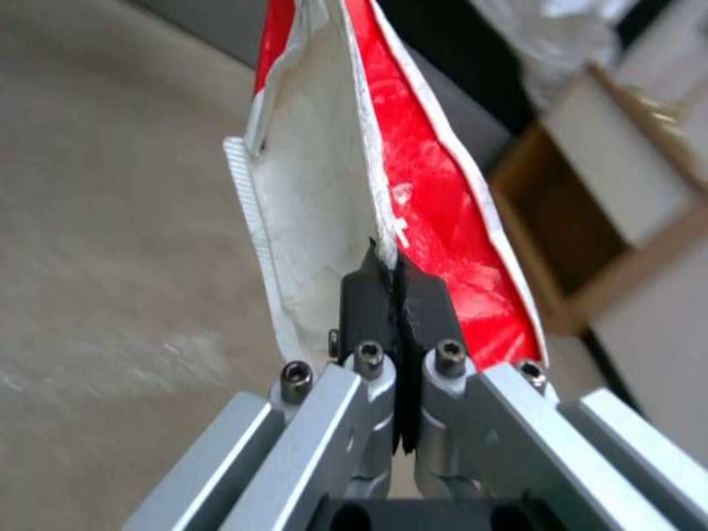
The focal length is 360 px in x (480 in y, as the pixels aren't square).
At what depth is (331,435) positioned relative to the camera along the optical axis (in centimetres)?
6.9

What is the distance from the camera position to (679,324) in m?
1.02

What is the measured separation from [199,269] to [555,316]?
93.7 cm

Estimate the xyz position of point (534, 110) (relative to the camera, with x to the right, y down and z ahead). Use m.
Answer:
(0.571, -0.369, 1.128)

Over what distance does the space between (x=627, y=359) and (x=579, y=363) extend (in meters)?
0.18

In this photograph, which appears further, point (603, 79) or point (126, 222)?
point (603, 79)

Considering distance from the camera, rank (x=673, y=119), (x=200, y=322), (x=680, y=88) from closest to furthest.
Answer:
(x=200, y=322), (x=673, y=119), (x=680, y=88)

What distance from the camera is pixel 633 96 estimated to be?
905 mm

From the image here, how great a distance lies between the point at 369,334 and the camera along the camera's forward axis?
103 millimetres

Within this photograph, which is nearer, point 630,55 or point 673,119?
point 673,119

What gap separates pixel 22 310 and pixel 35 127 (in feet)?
0.57

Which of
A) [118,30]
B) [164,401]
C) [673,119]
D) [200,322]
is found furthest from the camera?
[673,119]

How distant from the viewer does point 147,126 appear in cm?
48.4

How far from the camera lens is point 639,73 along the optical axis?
115.4cm

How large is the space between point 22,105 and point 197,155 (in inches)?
7.25

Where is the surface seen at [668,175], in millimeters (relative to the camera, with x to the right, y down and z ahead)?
(730, -159, 825)

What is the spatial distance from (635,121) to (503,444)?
1088 mm

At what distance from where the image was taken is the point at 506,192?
1.20 meters

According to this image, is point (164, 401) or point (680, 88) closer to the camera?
point (164, 401)

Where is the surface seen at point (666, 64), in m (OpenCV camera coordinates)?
(0.970, -0.471, 1.107)

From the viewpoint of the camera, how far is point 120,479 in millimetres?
285

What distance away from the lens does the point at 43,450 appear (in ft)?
0.87

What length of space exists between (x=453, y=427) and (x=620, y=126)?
42.68 inches
